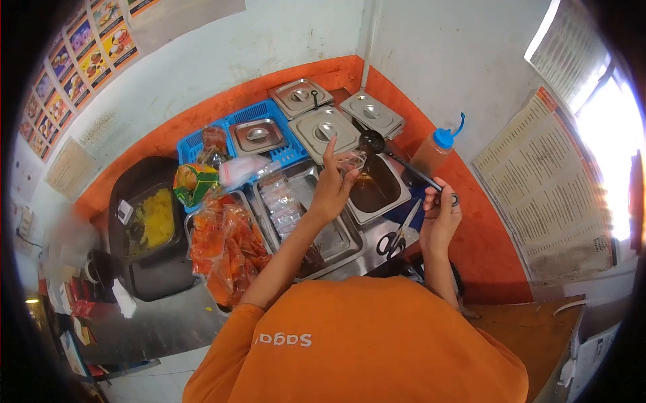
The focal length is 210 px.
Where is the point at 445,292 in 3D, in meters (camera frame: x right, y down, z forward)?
(0.205, 0.158, 0.293)

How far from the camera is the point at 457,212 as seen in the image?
0.962 feet

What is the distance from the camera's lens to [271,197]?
54.1 cm

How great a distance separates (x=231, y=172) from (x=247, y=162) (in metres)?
0.055

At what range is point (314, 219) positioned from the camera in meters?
0.354

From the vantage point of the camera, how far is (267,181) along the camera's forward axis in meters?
0.550

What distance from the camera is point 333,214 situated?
35.4 cm

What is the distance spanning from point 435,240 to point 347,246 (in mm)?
275

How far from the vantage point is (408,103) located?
0.571 metres

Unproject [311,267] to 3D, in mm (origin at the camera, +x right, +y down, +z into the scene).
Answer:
(-42, 162, 491)

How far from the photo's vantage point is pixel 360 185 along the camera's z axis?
615 millimetres

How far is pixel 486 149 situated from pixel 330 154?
0.392 metres

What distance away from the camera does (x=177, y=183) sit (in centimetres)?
43.4

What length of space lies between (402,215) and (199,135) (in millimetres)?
715

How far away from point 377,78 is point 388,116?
19.3cm

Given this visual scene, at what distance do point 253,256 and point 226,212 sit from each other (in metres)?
0.138

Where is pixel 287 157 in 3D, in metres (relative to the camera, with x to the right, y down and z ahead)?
(-0.127, -0.140, 0.629)

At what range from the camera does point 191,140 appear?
0.589 m
